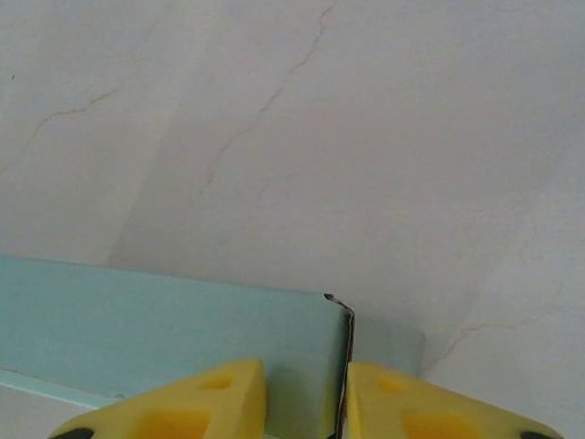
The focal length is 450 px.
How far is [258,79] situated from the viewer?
0.898 ft

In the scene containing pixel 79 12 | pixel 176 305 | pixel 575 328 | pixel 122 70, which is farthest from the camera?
pixel 79 12

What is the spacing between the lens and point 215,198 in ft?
0.88

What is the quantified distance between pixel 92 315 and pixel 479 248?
167 millimetres

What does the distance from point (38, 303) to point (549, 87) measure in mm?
228

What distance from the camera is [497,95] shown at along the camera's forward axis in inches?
8.64

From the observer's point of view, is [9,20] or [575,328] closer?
[575,328]

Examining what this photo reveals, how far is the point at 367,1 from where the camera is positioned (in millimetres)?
257

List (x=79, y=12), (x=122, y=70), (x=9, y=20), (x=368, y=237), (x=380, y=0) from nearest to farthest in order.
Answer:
1. (x=368, y=237)
2. (x=380, y=0)
3. (x=122, y=70)
4. (x=79, y=12)
5. (x=9, y=20)

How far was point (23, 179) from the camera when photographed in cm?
33.3

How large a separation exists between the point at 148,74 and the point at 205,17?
0.176ft

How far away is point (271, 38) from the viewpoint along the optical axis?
0.28m

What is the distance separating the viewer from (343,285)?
22.9 centimetres

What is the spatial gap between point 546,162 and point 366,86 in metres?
0.10

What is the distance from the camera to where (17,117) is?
349 mm

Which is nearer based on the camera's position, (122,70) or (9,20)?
(122,70)

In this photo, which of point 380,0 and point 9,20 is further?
point 9,20

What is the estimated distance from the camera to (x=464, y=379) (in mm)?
200

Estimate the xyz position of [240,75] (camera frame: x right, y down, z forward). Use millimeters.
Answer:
(-32, -89, 279)

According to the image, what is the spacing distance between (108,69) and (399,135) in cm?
21.6

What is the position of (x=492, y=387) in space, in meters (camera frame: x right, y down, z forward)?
(0.088, 0.074, 0.195)

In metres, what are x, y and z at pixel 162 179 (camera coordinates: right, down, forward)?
(-0.082, -0.025, 0.285)

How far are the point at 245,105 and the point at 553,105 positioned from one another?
16.5 centimetres
